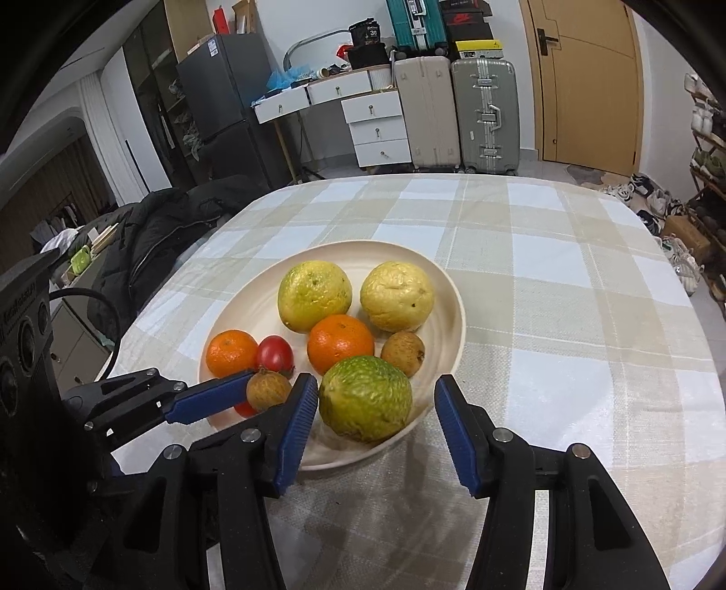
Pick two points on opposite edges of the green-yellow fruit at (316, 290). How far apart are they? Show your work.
True size ≈ 5.8 cm
Edge pixels: (278, 310), (346, 276)
Size in pixels = √((346 − 278)² + (310 − 276)²) = 76 px
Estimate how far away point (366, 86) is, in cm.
143.8
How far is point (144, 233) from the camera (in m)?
0.575
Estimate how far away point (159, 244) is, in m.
0.599
